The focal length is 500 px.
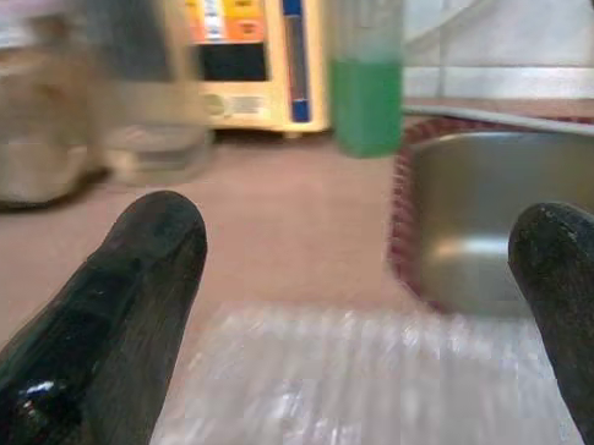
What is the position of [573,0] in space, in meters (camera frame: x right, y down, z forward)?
(0.287, -0.230, 0.482)

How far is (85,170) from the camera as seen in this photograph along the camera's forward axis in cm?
37.6

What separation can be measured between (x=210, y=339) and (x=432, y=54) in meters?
0.437

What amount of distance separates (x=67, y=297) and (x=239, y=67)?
35.9 cm

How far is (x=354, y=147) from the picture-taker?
0.413 meters

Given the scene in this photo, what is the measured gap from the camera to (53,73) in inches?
13.20

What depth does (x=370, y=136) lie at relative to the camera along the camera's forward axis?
40.5 centimetres

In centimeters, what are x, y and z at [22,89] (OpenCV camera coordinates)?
(-17.7, -8.6, 32.2)

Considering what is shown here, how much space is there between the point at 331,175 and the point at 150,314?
1.060 ft

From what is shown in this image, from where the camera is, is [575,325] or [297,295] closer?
[575,325]

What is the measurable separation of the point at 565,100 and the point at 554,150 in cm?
9.0

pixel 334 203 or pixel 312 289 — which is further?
pixel 334 203

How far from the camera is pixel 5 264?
31.2cm

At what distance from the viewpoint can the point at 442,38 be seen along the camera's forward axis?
523mm

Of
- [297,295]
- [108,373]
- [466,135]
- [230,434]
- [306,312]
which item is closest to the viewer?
[108,373]

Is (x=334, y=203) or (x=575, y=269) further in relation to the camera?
(x=334, y=203)

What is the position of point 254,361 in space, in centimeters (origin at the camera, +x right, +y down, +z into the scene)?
(-1.8, 5.7, 20.6)

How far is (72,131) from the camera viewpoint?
0.357 meters

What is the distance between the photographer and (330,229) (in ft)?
1.052

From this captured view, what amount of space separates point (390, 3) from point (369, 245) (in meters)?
0.187

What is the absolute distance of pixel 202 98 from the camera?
0.414 m

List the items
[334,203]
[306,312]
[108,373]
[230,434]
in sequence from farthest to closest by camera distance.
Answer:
[334,203]
[306,312]
[230,434]
[108,373]

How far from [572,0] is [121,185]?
0.477m
